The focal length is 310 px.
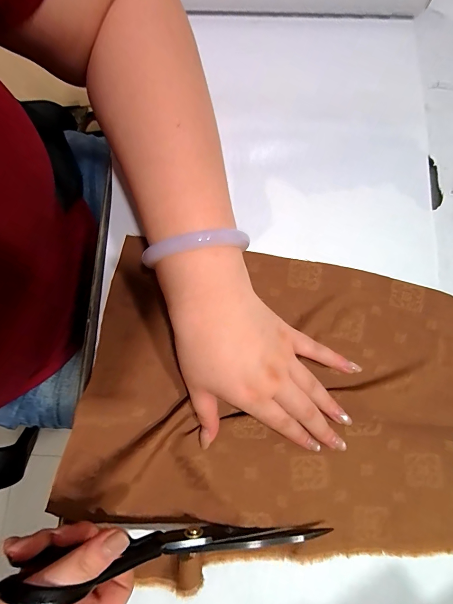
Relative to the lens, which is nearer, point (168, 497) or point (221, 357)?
point (221, 357)

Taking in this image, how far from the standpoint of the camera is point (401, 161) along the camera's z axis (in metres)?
0.340

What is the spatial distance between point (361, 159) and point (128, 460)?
0.386m

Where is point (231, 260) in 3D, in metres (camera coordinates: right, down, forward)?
(0.005, -0.031, 0.236)

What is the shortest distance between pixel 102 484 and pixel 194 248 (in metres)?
0.221

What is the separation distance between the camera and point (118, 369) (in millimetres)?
305

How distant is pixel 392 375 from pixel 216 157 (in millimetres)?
251

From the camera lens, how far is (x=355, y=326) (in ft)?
1.005

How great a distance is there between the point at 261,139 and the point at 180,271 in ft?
0.731

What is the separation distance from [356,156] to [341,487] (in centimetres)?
34.3

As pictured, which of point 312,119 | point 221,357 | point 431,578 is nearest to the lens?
point 221,357

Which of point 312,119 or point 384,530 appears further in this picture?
point 312,119

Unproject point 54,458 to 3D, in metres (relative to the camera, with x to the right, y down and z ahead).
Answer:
(-0.523, 0.483, 0.993)

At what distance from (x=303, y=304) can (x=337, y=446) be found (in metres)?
0.136

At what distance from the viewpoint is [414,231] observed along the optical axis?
0.327 meters

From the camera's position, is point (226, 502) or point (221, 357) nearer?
point (221, 357)

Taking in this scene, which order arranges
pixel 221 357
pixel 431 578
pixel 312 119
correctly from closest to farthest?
pixel 221 357
pixel 431 578
pixel 312 119

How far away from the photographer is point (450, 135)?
350mm

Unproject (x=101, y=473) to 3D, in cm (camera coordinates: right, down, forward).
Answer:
(-10.9, 15.1, 28.3)

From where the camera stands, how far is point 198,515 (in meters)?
0.278

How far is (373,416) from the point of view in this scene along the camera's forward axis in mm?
278

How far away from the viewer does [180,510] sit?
0.281m

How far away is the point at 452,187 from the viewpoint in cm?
33.8
